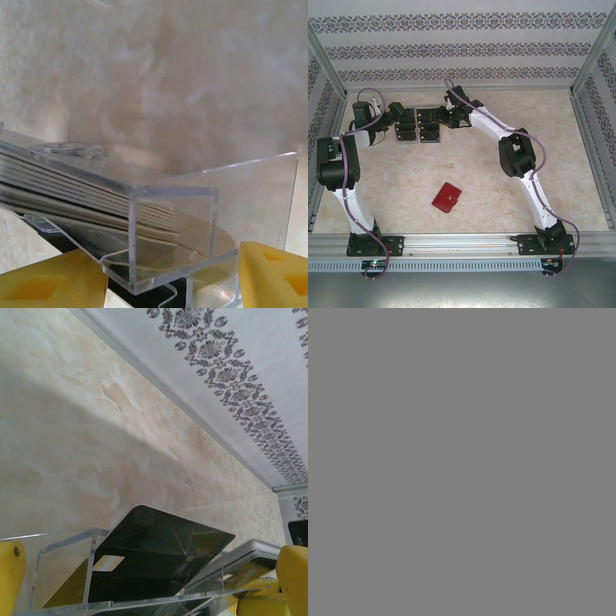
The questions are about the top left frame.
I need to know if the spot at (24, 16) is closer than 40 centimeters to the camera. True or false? true
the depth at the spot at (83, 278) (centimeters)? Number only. 7
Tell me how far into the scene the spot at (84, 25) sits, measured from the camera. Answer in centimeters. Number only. 23
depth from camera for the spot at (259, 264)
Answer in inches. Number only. 3
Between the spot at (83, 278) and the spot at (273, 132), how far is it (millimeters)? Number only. 102
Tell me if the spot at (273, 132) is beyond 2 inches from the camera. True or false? true
